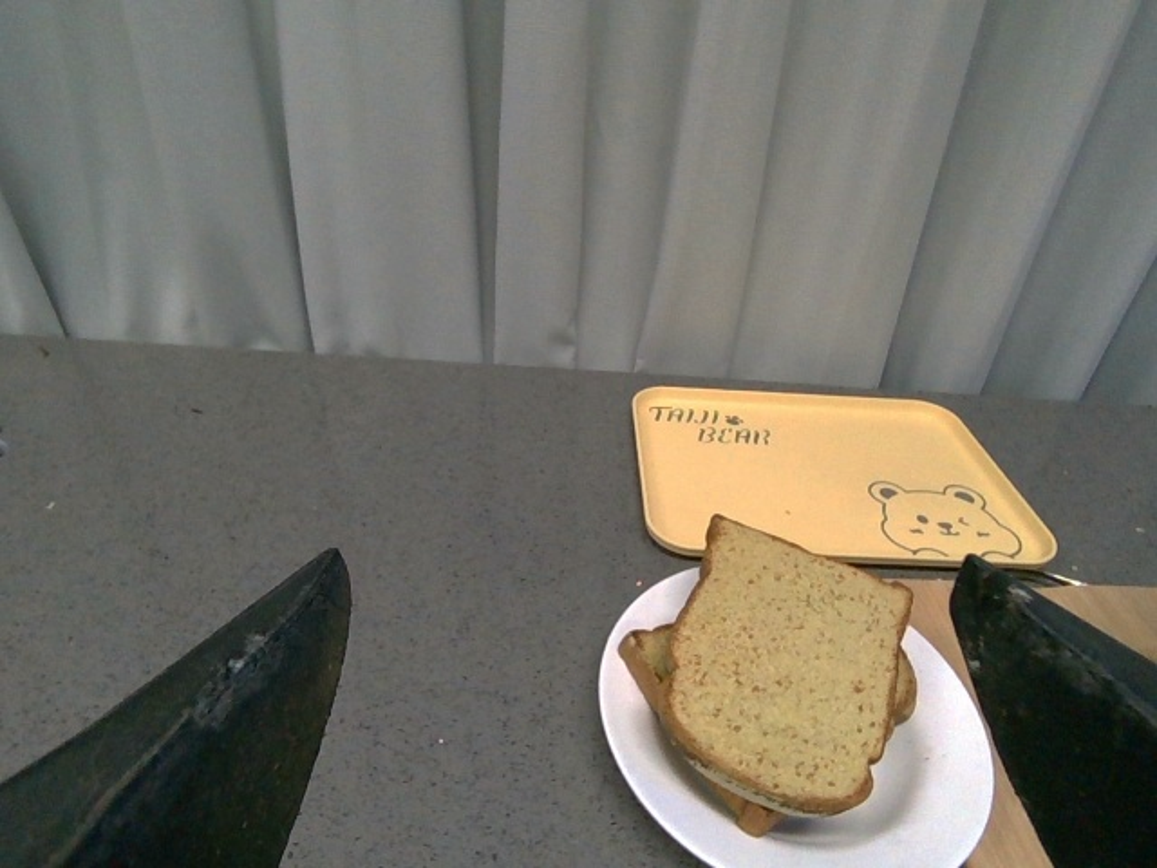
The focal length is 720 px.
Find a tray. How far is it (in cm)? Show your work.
Location: (865, 480)
Opposite edges: (641, 468), (1012, 487)
Apparent size = √((1012 − 641)² + (487 − 468)²) = 371 px
True size ≈ 31.1 cm
Distance from the camera = focal length × true size ÷ apparent size = 720 × 31.1 ÷ 371 = 60.4 cm
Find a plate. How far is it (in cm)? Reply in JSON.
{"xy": [922, 818], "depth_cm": 33.4}
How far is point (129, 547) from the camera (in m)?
0.493
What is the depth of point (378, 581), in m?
0.477
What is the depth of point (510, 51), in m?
0.569
